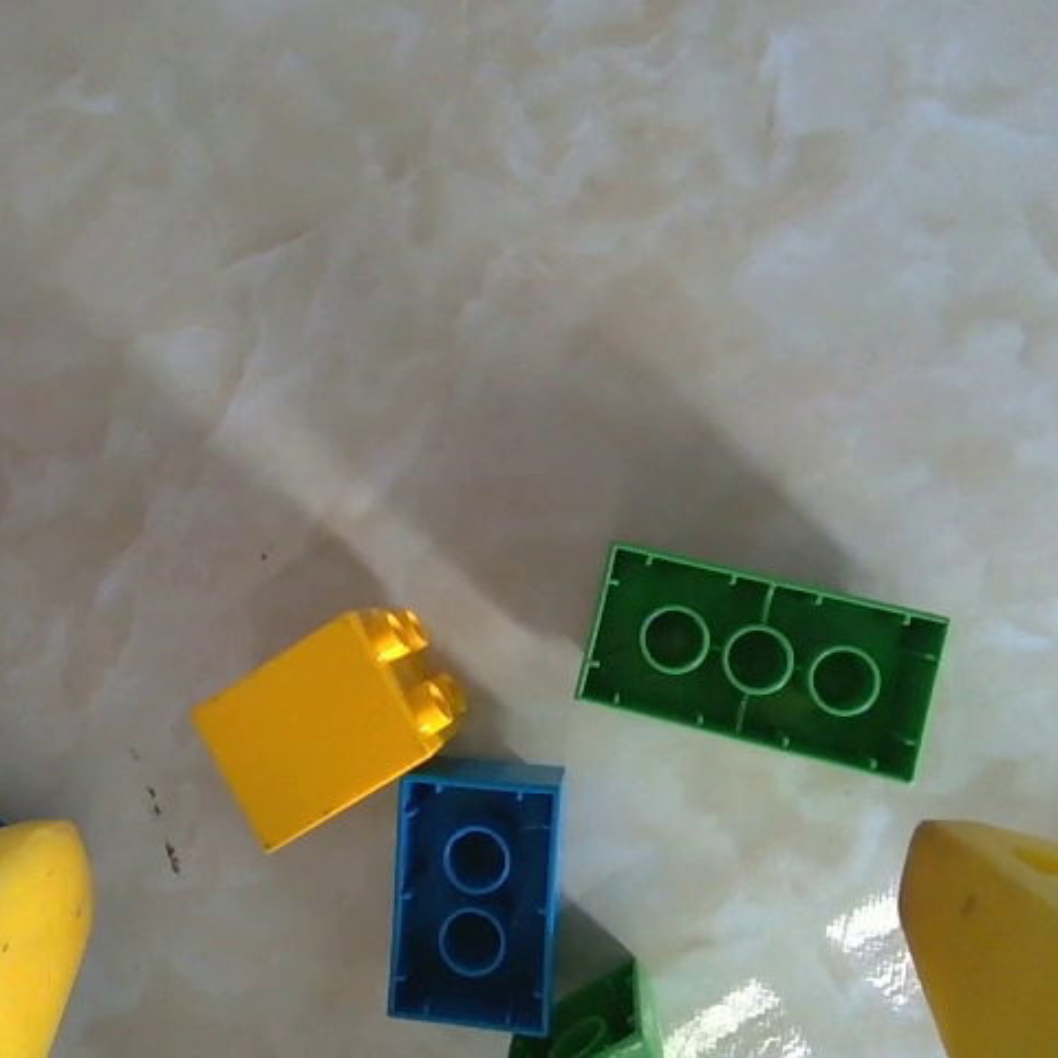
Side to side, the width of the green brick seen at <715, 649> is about 31 millimeters.
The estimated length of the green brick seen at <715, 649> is 63 millimeters.
